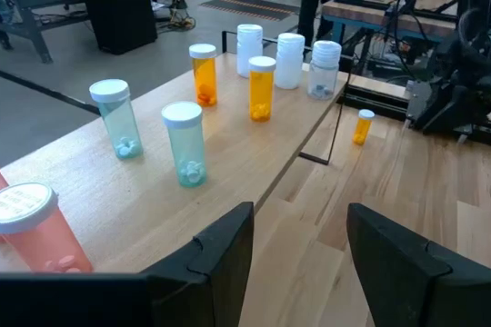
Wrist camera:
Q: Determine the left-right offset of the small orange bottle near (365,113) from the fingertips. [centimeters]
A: 14 centimeters right
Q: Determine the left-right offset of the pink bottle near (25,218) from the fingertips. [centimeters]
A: 12 centimeters left
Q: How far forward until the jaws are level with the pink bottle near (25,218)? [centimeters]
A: ~1 centimeter
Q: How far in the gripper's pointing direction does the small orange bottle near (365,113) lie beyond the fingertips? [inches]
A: ~17 inches
